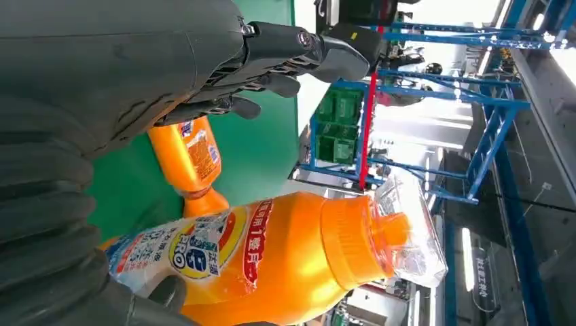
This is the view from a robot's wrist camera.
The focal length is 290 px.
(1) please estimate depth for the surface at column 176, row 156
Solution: 34.8 cm
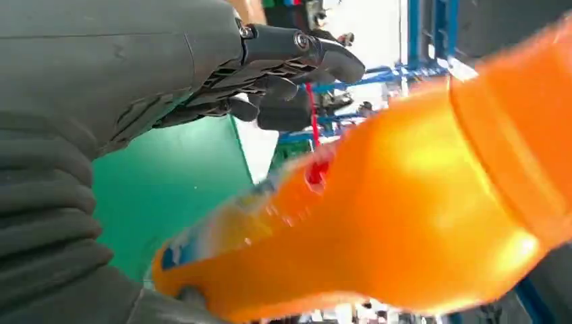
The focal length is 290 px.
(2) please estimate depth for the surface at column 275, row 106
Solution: 101.6 cm
